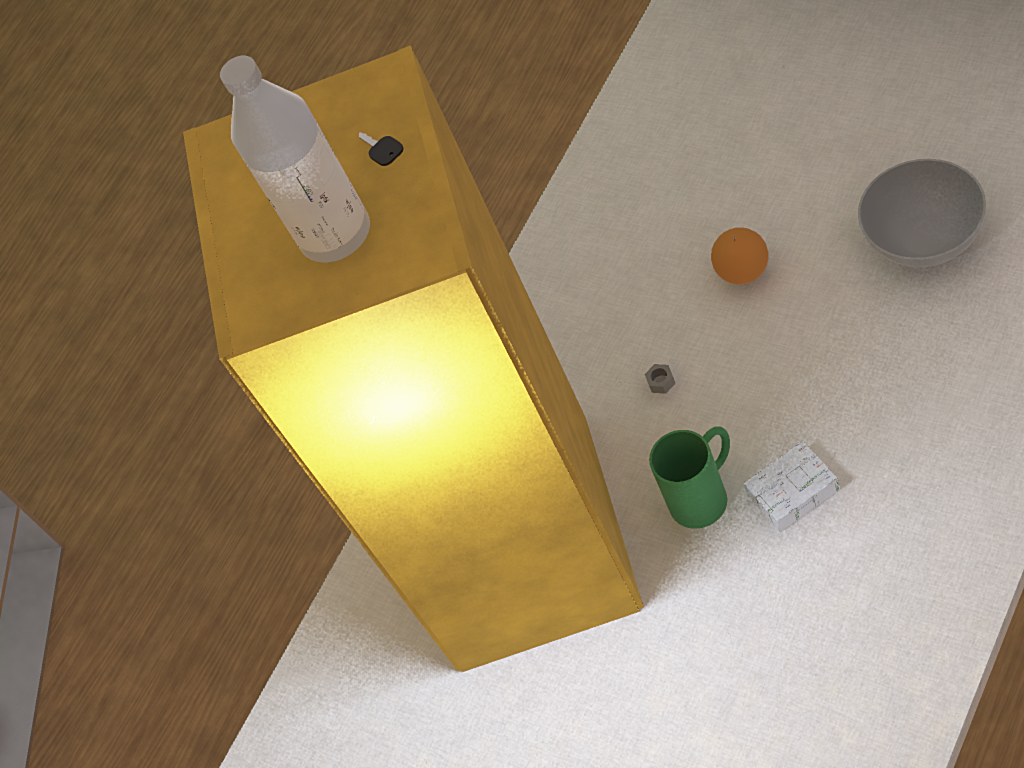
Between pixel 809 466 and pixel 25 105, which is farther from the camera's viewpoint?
pixel 25 105

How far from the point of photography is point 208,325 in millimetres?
3364

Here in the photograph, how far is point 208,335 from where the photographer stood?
3.351m

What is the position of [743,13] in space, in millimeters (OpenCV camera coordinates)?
(329, -526, 2508)

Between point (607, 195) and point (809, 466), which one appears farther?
point (607, 195)

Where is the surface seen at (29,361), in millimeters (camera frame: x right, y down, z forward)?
(-940, -44, 3442)

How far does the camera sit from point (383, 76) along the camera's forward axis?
1.650 m

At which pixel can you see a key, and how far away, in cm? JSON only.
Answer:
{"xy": [383, 149], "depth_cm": 159.7}

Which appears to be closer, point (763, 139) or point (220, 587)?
point (763, 139)

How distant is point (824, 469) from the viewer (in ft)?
6.756

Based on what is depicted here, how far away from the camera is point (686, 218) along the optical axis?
2344mm

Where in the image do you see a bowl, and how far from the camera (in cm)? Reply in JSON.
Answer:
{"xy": [922, 212], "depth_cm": 224.0}

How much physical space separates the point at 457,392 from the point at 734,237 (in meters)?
0.692

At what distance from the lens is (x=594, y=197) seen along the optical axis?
2.406 m

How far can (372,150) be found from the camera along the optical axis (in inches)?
62.98

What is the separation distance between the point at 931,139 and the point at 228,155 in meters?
1.045

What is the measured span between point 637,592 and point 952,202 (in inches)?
25.53

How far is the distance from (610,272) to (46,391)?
1480mm

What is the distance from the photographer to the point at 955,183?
7.265 ft
